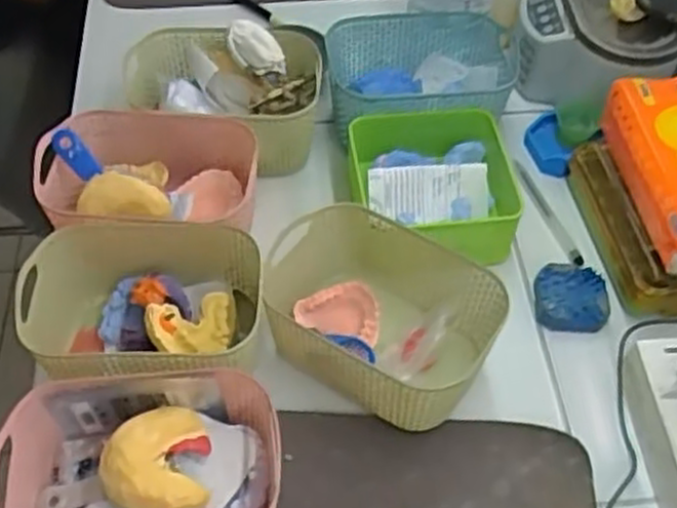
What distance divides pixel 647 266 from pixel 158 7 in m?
0.592

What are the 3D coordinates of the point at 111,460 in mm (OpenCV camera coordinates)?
(-146, 132, 513)

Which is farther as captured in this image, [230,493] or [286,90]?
[286,90]

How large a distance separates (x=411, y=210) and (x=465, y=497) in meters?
0.248

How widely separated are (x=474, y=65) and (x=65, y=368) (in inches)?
19.45

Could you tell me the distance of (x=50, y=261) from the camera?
2.046 ft

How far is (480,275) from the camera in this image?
1.997 ft

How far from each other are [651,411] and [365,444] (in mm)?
208

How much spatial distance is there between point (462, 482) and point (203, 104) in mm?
391

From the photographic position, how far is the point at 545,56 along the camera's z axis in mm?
773

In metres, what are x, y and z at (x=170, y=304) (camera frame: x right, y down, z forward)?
(-0.129, 0.039, 0.618)

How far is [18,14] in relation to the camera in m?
1.020

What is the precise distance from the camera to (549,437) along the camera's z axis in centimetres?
58.8

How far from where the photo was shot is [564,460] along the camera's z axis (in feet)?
1.910

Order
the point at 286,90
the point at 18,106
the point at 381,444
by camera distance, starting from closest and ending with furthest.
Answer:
the point at 381,444 < the point at 286,90 < the point at 18,106

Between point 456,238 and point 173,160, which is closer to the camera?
point 456,238

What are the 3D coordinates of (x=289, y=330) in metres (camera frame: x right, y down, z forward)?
(-0.035, 0.055, 0.572)

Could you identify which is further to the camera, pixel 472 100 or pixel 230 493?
pixel 472 100

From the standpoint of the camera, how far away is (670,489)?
1.876 feet

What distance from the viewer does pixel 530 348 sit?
69.0 cm

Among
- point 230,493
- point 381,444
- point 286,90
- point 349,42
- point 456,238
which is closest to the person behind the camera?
point 230,493

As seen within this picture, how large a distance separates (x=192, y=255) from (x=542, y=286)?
0.933ft

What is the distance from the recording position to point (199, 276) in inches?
25.80
